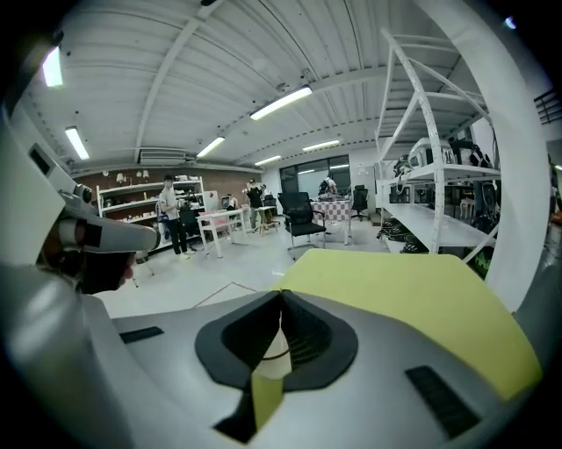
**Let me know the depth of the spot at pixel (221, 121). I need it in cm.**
Approximately 239.5 cm.

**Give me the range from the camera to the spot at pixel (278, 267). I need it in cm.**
Around 175.8 cm.

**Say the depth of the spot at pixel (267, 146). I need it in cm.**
Looks like 441.0 cm.

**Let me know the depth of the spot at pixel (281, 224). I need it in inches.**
It's 182.5 in away.

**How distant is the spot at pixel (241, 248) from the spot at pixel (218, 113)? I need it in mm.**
Looks like 2873 mm.

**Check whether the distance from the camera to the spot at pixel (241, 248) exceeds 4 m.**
no

